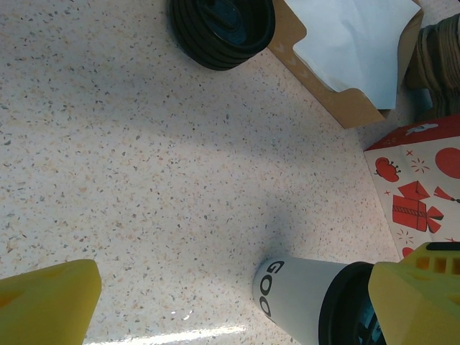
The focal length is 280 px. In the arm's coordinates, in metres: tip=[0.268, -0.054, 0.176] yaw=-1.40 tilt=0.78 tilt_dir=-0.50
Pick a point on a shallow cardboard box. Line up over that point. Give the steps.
Shallow cardboard box: pixel (350, 107)
Where the gripper would land: (131, 232)
Gap right in the image ≈ 0.245 m
Gap up in the image ≈ 0.143 m
Image right, in the arm's axes = (cos(yaw), sin(yaw)) = (cos(-1.40), sin(-1.40)) = (0.170, -0.985)
Image up, in the arm's axes = (-sin(yaw), cos(yaw)) = (0.985, 0.170)
Move = gap right * image right + gap up * image up = 0.245 * (0.170, -0.985) + 0.143 * (0.985, 0.170) = (0.183, -0.217) m
Target = tip + move = (0.268, -0.054) + (0.183, -0.217) = (0.451, -0.271) m
Length of the move = sqrt(0.183^2 + (-0.217)^2) = 0.284 m
Already lined up (within 0.02 m)? 0.284 >= 0.02, so no
